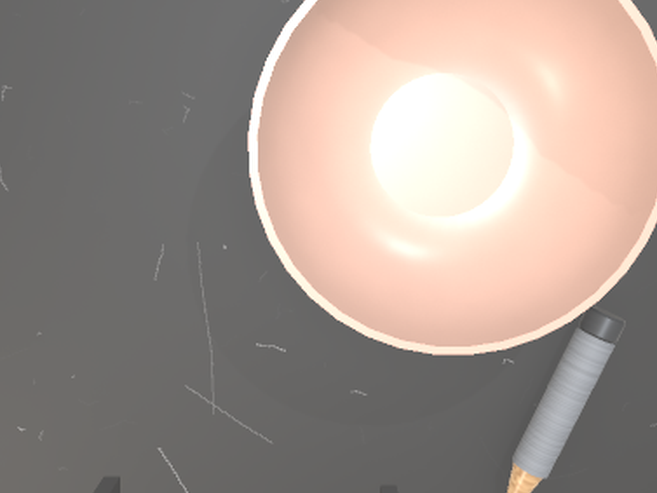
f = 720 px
What's the spatial distance between pixel (216, 63) and the marker @ (562, 403)? Reply in plain English.
Somewhere around 19 cm.
need distance the bowl @ (462, 140) to pixel (196, 410)
Reply in plain English.
It comes to 16 cm.
Kindly provide the distance between pixel (291, 344) and pixel (65, 450). Reply in plain English.
approx 11 cm
I need to know if pixel (65, 450) is closer than 22 cm to the camera.
Nope
From this vantage point, how far off is pixel (196, 410)? Reply in plain English.
31 cm.
